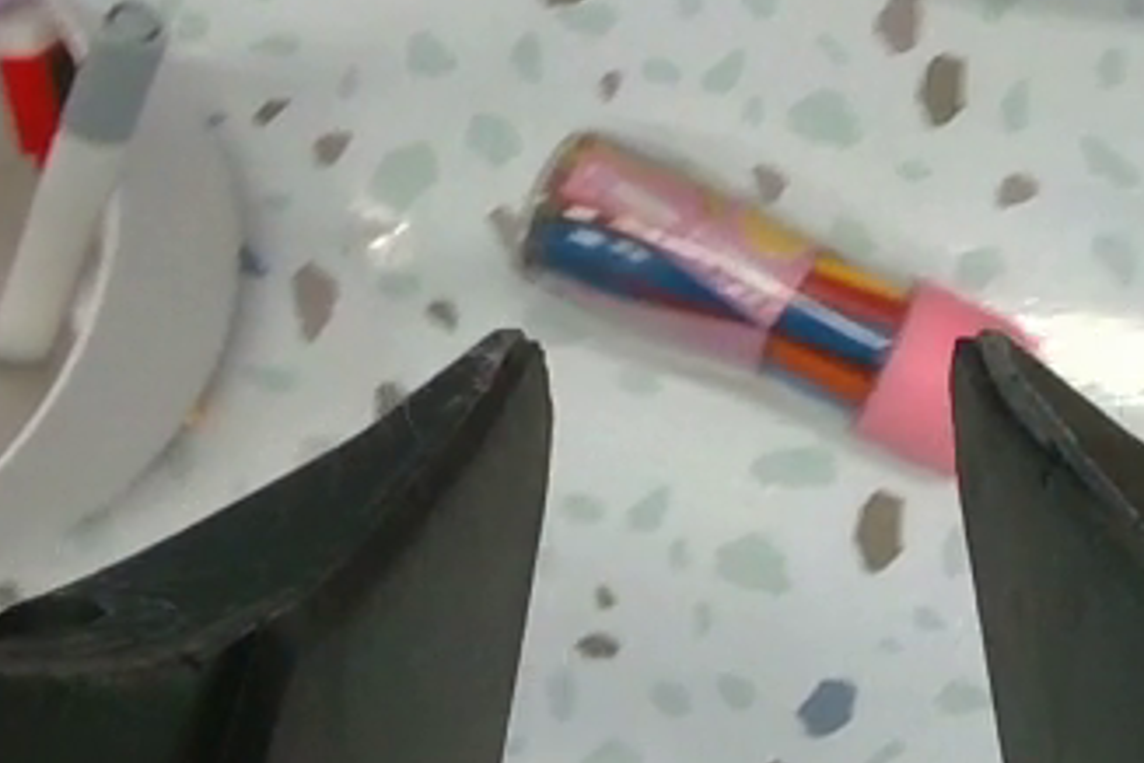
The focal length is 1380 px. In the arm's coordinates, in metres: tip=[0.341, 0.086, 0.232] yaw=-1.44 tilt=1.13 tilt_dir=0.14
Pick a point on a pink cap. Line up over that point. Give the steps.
Pink cap: at (907, 414)
Going straight down, the gripper lands at: (770, 468)
Error right in the image ≈ 0.033 m
Error up in the image ≈ 0.010 m
Image right, in the arm's axes = (cos(yaw), sin(yaw)) = (cos(-1.44), sin(-1.44)) = (0.130, -0.991)
Image up, in the arm's axes = (-sin(yaw), cos(yaw)) = (0.991, 0.130)
Move = error right × image right + error up × image up = 0.033 × (0.130, -0.991) + 0.010 × (0.991, 0.130) = (0.014, -0.031) m
Target = tip + move = (0.341, 0.086) + (0.014, -0.031) = (0.355, 0.055) m
Length of the move = √(0.014² + (-0.031)²) = 0.034 m
Lined up to begin with (within 0.02 m)? 0.034 ≥ 0.02, so no
